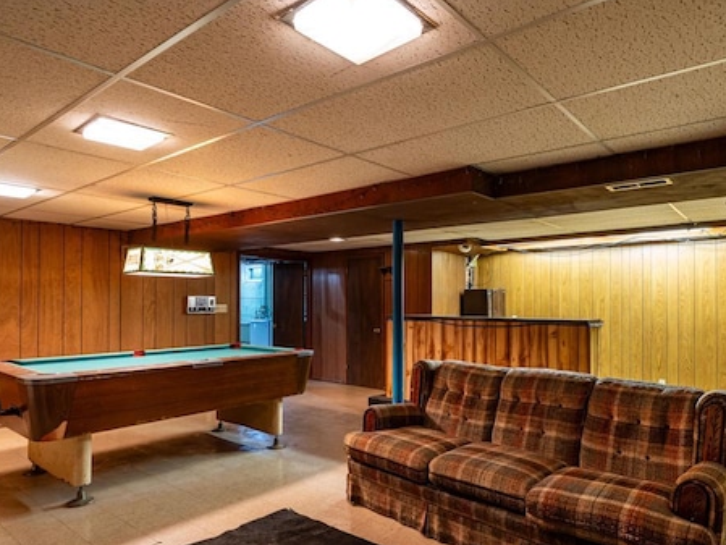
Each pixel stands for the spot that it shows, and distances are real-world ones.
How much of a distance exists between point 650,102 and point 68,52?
2.38 meters

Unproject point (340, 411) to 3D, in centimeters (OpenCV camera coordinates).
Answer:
(-26, 175, 611)

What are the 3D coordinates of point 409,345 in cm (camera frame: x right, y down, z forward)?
(61, 92, 608)

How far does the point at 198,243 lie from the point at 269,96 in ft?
14.8

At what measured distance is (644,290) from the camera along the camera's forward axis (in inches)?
244

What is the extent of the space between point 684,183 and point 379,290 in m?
5.42

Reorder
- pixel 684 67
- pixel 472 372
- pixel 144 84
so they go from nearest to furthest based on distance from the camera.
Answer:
pixel 684 67 < pixel 144 84 < pixel 472 372

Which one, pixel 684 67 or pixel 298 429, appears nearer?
pixel 684 67

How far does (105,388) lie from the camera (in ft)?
11.4

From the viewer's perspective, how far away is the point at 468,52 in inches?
69.3

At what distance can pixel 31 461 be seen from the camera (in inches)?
166

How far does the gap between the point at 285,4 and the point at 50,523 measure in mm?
3334

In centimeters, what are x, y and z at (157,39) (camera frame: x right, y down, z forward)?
(-69, -80, 180)

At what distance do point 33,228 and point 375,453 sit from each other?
511cm

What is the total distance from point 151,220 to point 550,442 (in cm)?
494

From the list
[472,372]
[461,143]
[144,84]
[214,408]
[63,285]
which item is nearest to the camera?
[144,84]

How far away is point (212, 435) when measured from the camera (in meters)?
5.10

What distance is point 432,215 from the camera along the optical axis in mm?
4206

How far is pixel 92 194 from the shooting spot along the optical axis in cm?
444

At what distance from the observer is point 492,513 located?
7.89ft

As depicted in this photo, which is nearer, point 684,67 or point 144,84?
point 684,67

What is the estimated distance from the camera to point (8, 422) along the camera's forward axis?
3612mm
